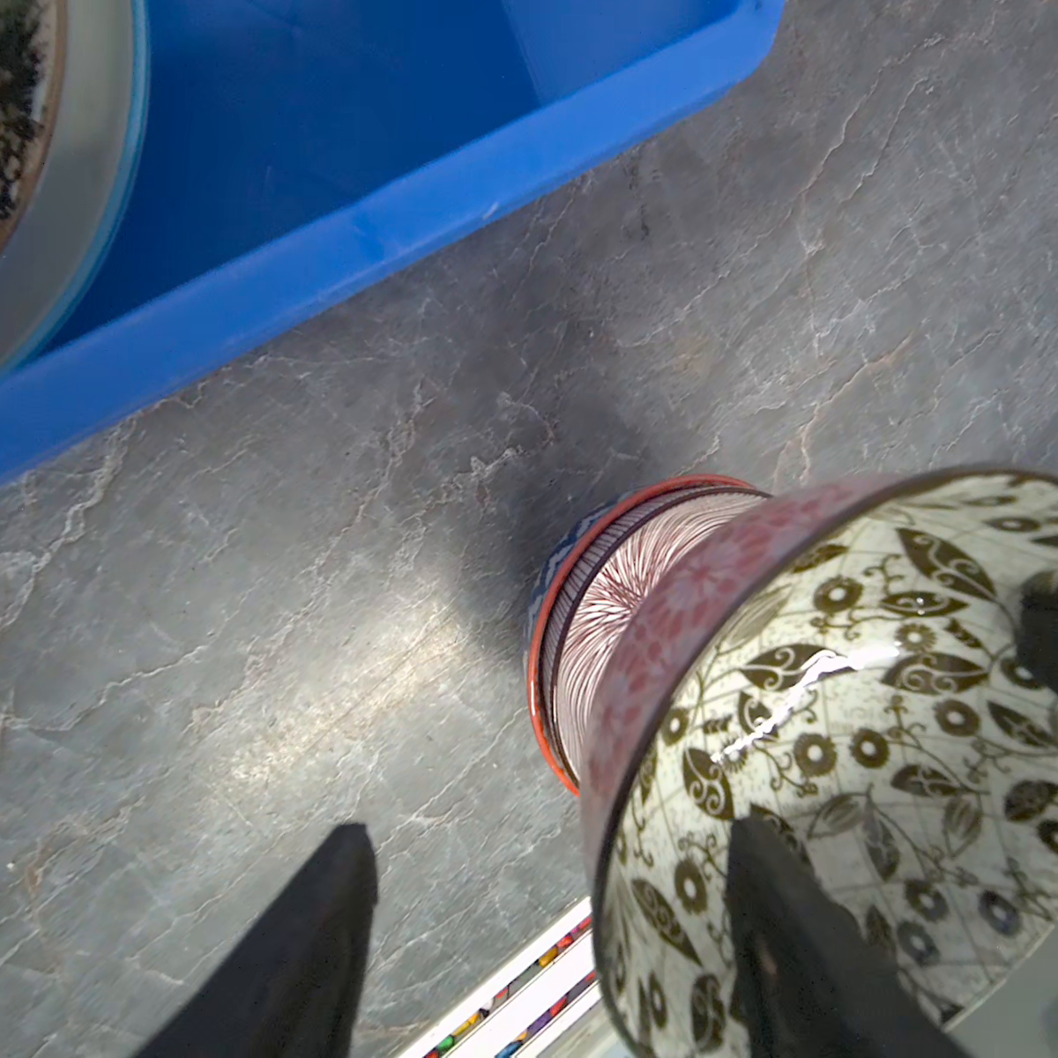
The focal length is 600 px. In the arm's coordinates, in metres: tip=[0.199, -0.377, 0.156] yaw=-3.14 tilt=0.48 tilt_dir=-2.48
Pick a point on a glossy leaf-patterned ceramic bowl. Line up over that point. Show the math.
Glossy leaf-patterned ceramic bowl: pixel (820, 692)
Where the gripper would land: (385, 600)
Error right in the picture: about 0.090 m
Error up in the picture: about 0.000 m
Picture right, in the arm's axes = (cos(yaw), sin(yaw)) = (cos(-3.14), sin(-3.14)) = (-1.000, -0.002)
Picture up, in the arm's axes = (-sin(yaw), cos(yaw)) = (0.002, -1.000)
Move = error right * picture right + error up * picture up = 0.090 * (-1.000, -0.002) + 0.000 * (0.002, -1.000) = (-0.090, 0.000) m
Goal = tip + move = (0.199, -0.377) + (-0.090, 0.000) = (0.109, -0.377) m
Distance to move = sqrt((-0.090)^2 + 0.000^2) = 0.090 m
Lined up before moving (within 0.02 m)? 0.090 >= 0.02, so no
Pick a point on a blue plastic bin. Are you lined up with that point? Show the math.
Blue plastic bin: pixel (355, 126)
Where the gripper would land: (385, 600)
Error right in the picture: about -0.006 m
Error up in the picture: about 0.147 m
Picture right, in the arm's axes = (cos(yaw), sin(yaw)) = (cos(-3.14), sin(-3.14)) = (-1.000, -0.002)
Picture up, in the arm's axes = (-sin(yaw), cos(yaw)) = (0.002, -1.000)
Move = error right * picture right + error up * picture up = -0.006 * (-1.000, -0.002) + 0.147 * (0.002, -1.000) = (0.006, -0.147) m
Goal = tip + move = (0.199, -0.377) + (0.006, -0.147) = (0.205, -0.524) m
Distance to move = sqrt(0.006^2 + (-0.147)^2) = 0.147 m
Lined up (within 0.02 m)? 0.147 >= 0.02, so no
